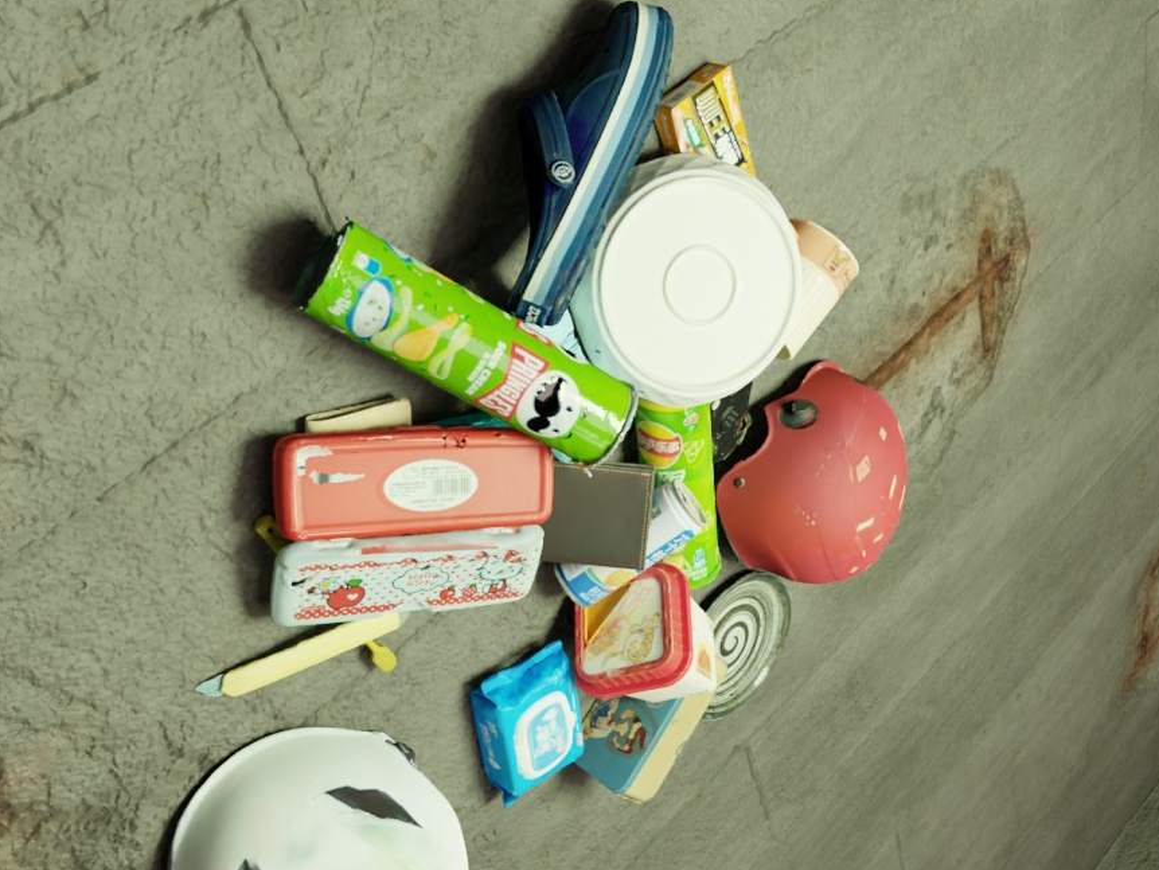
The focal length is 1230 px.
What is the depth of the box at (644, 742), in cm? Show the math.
Edge pixels: (583, 715), (704, 715)
Actual size across the line of sight ≈ 12.1 cm
Size in pixels = 704 - 583 = 121 px
Depth = focal length × actual size / size in pixels = 1230 × 12.1 / 121 = 123.0 cm
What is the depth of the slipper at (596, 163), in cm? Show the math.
Edge pixels: (641, 2), (509, 310)
Actual size across the line of sight ≈ 24.3 cm
Size in pixels = √((641 - 509)² + (310 - 2)²) = 335 px
Depth = focal length × actual size / size in pixels = 1230 × 24.3 / 335 = 89.2 cm
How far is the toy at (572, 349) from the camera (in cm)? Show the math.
Edge pixels: (542, 325), (574, 462)
Actual size across the line of sight ≈ 11.1 cm
Size in pixels = √((574 - 542)² + (462 - 325)²) = 141 px
Depth = focal length × actual size / size in pixels = 1230 × 11.1 / 141 = 96.8 cm
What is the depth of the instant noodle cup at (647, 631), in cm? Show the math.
Edge pixels: (573, 665), (722, 666)
Actual size across the line of sight ≈ 13.8 cm
Size in pixels = √((722 - 573)² + (666 - 665)²) = 149 px
Depth = focal length × actual size / size in pixels = 1230 × 13.8 / 149 = 113.9 cm
